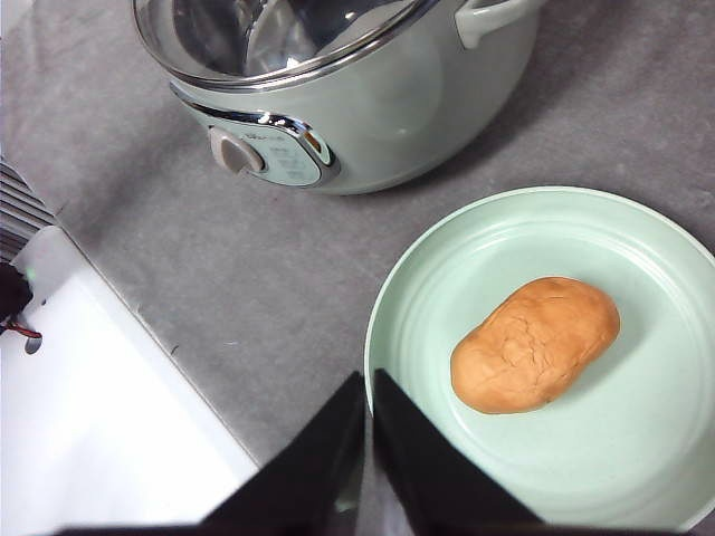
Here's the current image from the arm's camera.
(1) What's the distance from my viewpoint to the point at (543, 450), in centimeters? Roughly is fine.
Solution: 27 centimeters.
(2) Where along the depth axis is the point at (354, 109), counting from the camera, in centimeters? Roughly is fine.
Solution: 27 centimeters.
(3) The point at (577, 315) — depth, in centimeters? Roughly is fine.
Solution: 25 centimeters.
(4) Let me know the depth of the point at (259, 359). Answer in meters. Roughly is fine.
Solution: 0.36 meters.
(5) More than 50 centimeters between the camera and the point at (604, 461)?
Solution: No.
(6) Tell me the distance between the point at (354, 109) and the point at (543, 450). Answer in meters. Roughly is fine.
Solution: 0.21 meters.
